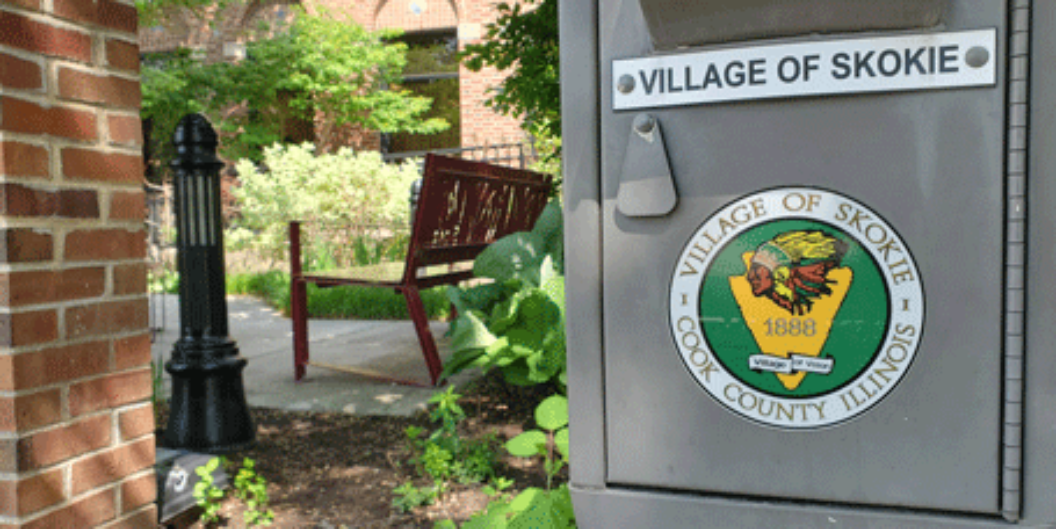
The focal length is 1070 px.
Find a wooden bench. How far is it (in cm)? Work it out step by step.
Location: (432, 242)
Edges: (293, 349), (537, 172)
Size in the image = sqrt((537 - 293)^2 + (349 - 172)^2) = 301 px
Real size: about 115.0 cm
Distance from the camera = focal length * real size / size in the image = 1070 * 115.0 / 301 = 408.8 cm
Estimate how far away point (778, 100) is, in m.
2.025
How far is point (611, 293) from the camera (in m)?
2.102
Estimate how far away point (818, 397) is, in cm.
203.5
